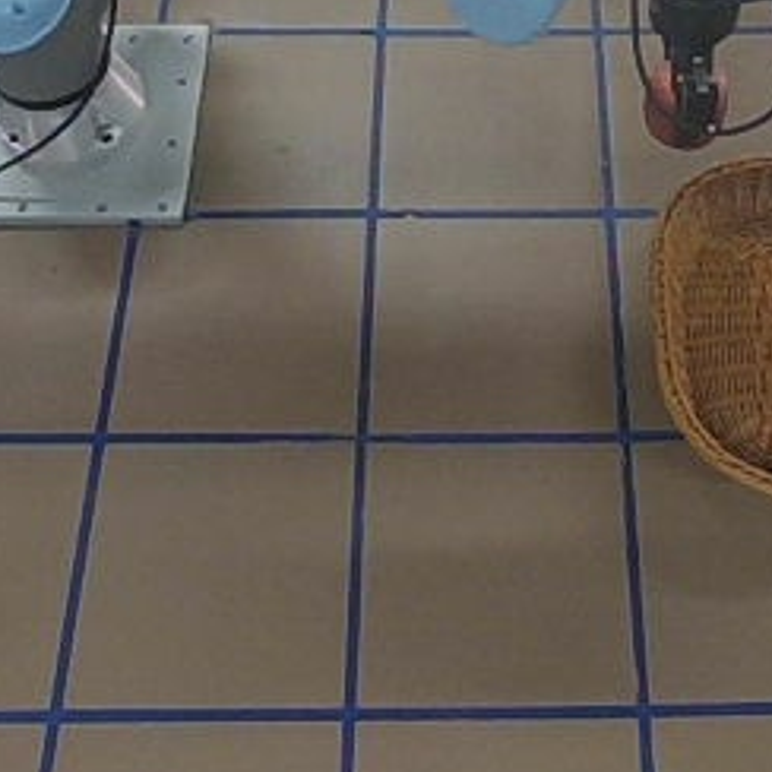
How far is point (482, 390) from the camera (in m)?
1.083
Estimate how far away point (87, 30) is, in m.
1.090
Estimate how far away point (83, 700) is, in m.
0.953
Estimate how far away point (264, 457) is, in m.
1.054
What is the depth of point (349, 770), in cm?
92.4
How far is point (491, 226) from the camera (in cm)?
117.5
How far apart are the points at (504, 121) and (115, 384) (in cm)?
47.5
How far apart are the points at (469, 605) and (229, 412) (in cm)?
28.4
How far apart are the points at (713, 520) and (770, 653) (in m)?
0.119
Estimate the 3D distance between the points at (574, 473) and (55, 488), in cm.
46.2
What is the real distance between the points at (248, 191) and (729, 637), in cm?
63.0
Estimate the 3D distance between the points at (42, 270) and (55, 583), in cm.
31.4
